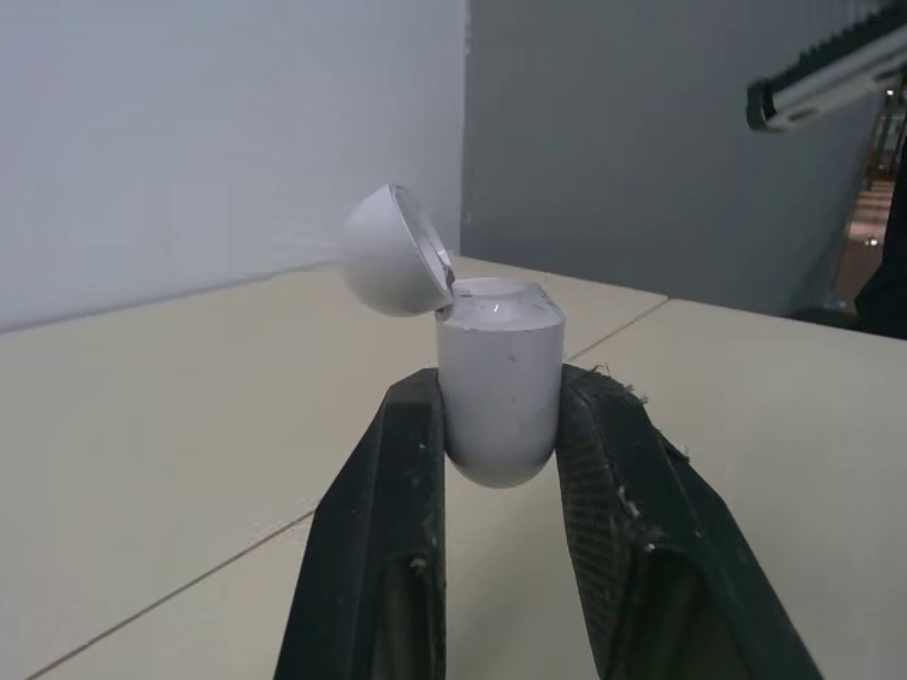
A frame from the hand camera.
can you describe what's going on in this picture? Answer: a dark two-fingered gripper is holding a small white capsule-like container with its rounded cap flipped open. below it is a pale cream surface with thin dark seam lines, and behind that are a light wall and a darker grey panel. part of a dark and light object pokes in at the top right.
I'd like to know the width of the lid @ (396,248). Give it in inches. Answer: 0.7 in
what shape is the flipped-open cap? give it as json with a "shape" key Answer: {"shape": "dome"}
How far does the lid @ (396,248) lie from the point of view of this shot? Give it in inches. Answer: 3.4 in
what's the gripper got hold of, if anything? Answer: a small white capsule-like container
